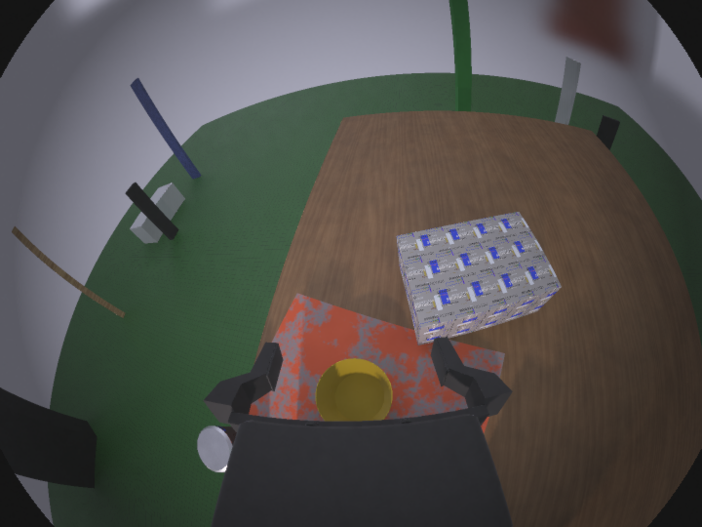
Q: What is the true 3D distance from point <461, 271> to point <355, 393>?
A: About 24.8 cm
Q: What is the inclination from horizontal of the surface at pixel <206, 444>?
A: About 0 deg
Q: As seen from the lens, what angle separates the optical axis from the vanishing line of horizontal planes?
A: About 54 deg
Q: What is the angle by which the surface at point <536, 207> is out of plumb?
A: About 90 deg
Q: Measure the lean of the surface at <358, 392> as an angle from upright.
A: About 90 deg
